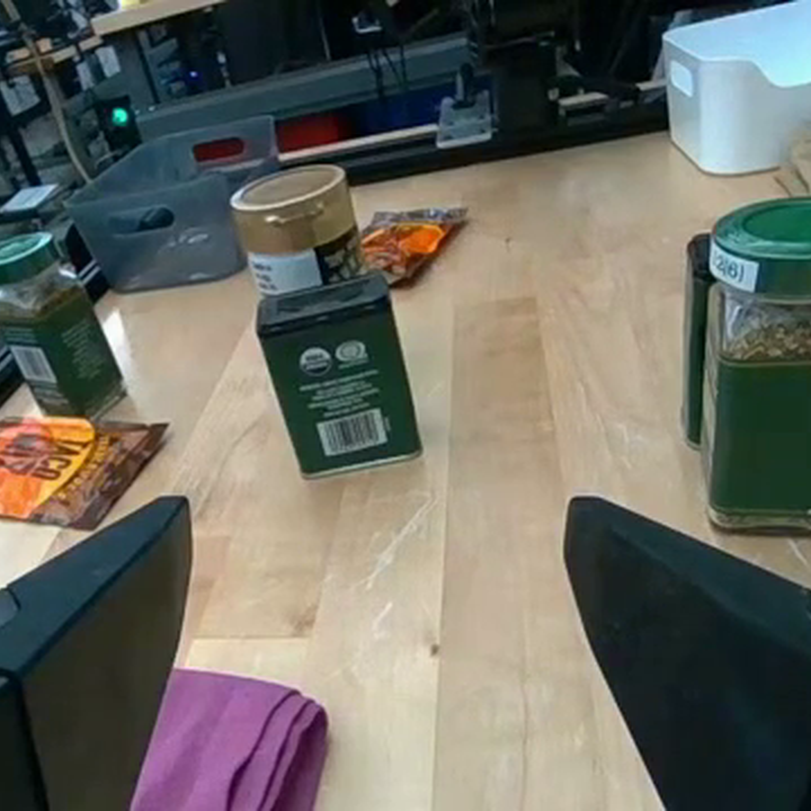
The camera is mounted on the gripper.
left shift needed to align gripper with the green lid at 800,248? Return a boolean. False
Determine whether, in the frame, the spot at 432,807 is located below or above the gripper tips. In the frame, the spot at 432,807 is below the gripper tips.
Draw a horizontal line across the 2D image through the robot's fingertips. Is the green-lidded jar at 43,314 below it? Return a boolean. False.
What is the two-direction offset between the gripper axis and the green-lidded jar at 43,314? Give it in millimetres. In the gripper's own frame, pointing the fingers straight at the green-lidded jar at 43,314 calls for a shift of 159 mm to the left and 32 mm down.
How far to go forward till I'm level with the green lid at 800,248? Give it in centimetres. 10.9 cm forward.
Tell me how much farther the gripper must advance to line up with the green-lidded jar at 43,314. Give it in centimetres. Still 30.4 cm.
